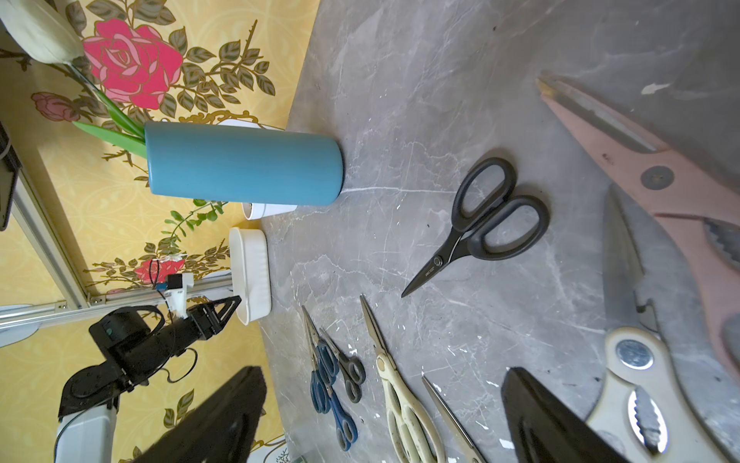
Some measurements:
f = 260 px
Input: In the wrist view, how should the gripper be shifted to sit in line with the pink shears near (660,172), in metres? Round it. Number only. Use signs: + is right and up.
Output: [0.15, 0.05]
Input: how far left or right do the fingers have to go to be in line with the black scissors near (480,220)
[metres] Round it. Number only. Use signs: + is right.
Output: 0.09
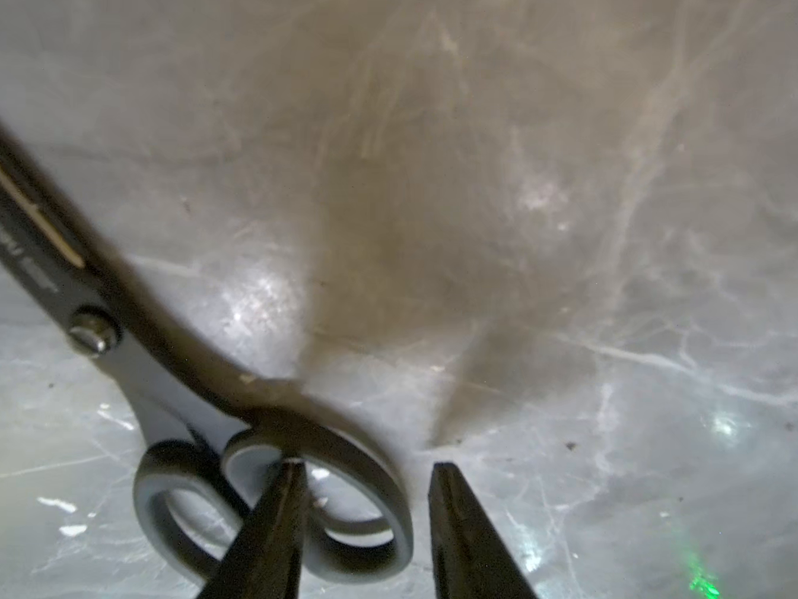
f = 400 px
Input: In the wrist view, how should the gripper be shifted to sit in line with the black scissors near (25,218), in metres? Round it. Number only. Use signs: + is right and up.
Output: [-0.06, 0.06]
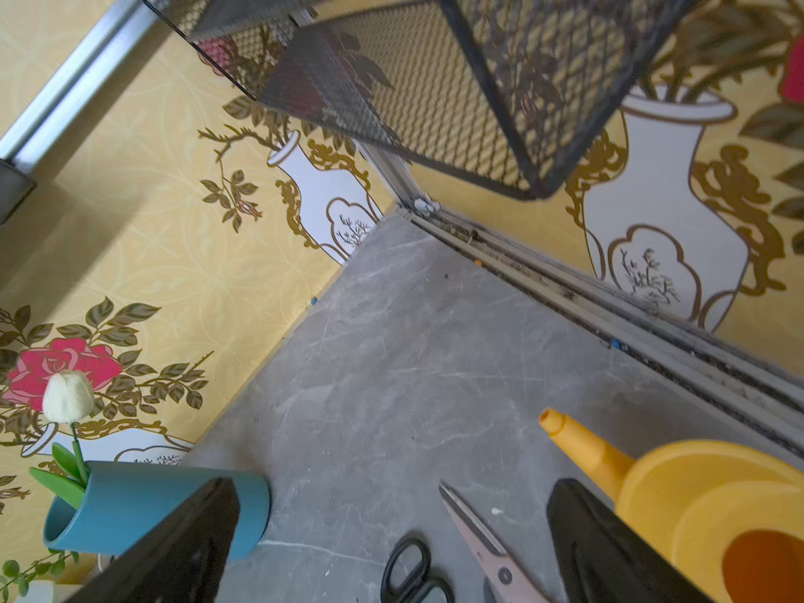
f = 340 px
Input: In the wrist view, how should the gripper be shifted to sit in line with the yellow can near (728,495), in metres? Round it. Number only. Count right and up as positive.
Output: [0.17, -0.07]
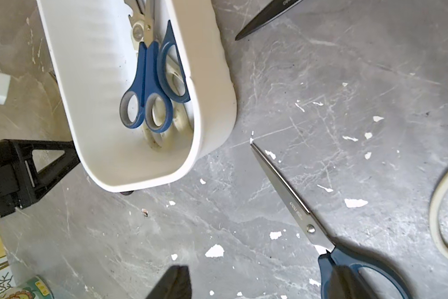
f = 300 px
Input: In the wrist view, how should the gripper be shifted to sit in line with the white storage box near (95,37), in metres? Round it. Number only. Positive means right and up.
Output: [-0.17, 0.01]
